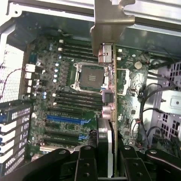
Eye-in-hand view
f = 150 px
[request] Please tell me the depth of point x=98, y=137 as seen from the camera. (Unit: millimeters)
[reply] around 115 mm
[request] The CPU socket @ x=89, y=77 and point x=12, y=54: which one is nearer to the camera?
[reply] point x=12, y=54
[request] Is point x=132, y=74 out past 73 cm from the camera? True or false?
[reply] false
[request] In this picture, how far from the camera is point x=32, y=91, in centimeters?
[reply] around 39 cm
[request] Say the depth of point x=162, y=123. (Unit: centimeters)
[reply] around 39 cm
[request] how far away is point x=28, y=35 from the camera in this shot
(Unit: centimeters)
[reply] around 31 cm
